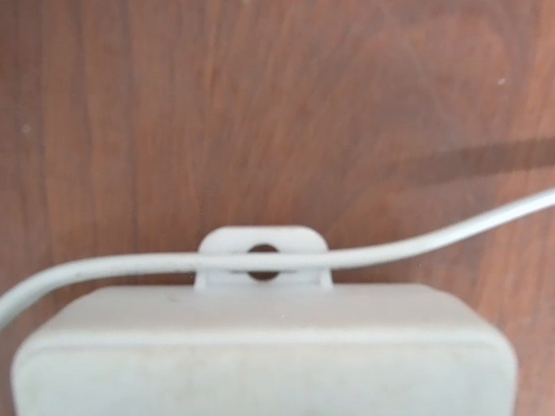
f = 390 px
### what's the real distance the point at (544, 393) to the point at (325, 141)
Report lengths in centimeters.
8.3 cm

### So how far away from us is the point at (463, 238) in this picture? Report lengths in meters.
0.088 m

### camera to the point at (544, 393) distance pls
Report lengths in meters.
0.095 m

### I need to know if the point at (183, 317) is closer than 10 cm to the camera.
yes

